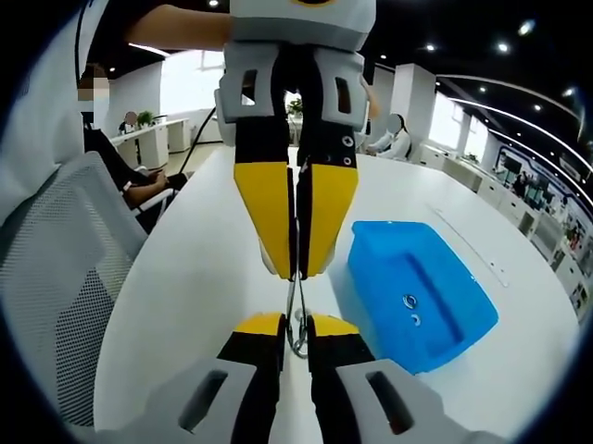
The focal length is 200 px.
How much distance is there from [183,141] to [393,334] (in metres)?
4.51

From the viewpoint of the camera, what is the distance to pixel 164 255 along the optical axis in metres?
0.20

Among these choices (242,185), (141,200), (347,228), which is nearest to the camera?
(242,185)

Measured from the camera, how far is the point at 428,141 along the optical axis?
3.64 meters

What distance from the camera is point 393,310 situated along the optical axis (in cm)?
13.0

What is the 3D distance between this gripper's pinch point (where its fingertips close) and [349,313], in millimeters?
67

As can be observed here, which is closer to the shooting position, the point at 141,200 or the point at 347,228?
the point at 347,228

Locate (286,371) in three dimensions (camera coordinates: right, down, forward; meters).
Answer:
(-0.009, 0.111, 0.119)

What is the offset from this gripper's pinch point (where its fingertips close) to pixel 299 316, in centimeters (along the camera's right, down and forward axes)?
(-0.3, 2.0, 3.7)

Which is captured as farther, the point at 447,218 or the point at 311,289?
the point at 447,218

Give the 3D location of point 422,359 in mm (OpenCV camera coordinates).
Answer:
(81, 87, 85)

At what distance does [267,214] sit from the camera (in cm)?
7.1

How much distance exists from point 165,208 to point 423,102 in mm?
4830

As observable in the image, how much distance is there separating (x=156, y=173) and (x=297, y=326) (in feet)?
3.14

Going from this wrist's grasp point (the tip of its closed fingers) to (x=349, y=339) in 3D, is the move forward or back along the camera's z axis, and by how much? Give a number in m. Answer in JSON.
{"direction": "back", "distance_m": 0.052}

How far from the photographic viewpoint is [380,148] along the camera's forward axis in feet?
6.79

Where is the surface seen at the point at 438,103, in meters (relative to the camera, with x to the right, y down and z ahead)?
(3.561, -3.134, 3.262)

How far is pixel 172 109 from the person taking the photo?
330.5 centimetres

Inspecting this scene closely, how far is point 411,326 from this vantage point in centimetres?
10.5

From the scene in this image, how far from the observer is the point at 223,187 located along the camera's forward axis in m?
0.37

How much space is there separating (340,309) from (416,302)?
0.09 metres

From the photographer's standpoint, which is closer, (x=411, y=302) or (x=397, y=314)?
(x=397, y=314)

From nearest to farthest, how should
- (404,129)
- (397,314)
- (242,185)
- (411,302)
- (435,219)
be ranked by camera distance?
(242,185), (397,314), (411,302), (435,219), (404,129)

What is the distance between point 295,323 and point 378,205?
0.30 meters

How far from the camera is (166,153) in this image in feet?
9.10

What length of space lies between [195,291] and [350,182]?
17.6 cm

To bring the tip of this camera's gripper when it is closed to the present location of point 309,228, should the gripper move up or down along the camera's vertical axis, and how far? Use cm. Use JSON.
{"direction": "up", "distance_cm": 6.1}
